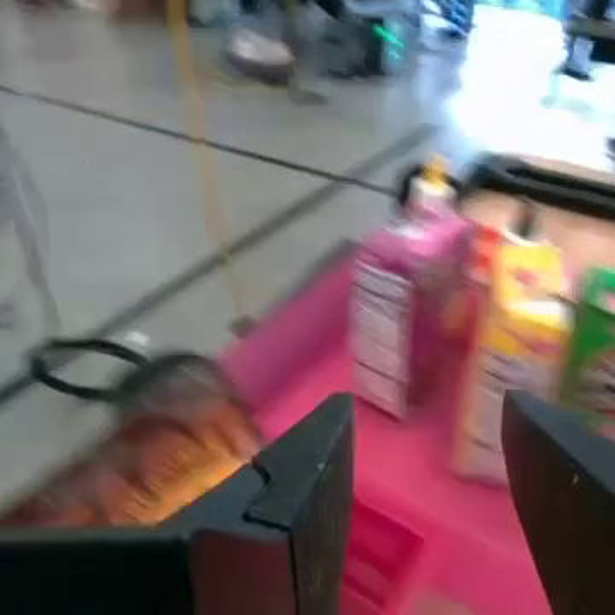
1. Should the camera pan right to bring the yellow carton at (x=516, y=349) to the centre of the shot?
yes
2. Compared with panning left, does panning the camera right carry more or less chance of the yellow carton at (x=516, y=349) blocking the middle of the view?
more
